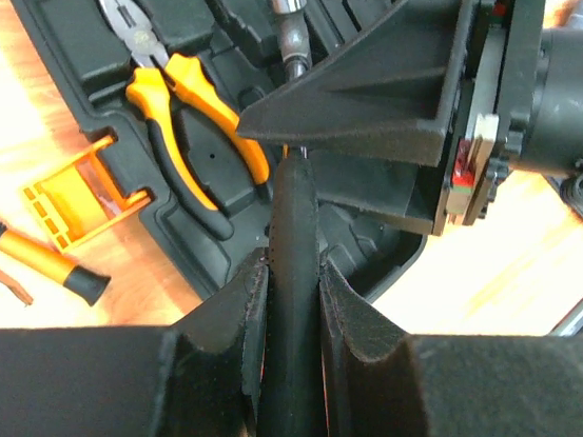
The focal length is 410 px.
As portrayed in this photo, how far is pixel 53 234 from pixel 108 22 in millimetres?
103

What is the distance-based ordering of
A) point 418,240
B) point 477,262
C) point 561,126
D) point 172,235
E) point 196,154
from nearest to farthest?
1. point 561,126
2. point 172,235
3. point 196,154
4. point 418,240
5. point 477,262

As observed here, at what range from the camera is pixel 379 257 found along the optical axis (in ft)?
0.861

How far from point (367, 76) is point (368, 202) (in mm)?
60

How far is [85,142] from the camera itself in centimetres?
20.6

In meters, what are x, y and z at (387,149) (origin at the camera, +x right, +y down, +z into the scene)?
(0.032, -0.023, 0.136)

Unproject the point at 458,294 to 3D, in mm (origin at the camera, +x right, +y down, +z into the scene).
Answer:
(123, 56, 302)

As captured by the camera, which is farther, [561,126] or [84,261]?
[84,261]

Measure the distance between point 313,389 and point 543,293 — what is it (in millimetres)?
329

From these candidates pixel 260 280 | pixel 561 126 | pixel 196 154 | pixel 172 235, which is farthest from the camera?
pixel 196 154

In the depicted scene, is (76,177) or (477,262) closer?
(76,177)

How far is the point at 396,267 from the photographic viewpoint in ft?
0.793

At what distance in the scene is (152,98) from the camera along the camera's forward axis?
0.195 m

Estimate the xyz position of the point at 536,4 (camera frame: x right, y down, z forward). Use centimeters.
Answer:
(8.4, -7.4, 13.8)

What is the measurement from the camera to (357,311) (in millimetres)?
93

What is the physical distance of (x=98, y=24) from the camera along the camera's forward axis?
0.620 ft

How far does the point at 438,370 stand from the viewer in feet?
0.107

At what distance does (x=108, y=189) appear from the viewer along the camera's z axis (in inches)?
7.55

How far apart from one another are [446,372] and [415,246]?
227 millimetres

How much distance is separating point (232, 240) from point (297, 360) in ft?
0.424

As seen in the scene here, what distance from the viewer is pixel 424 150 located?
0.130m

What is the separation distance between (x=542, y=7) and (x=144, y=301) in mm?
208

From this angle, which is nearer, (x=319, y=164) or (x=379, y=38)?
(x=379, y=38)
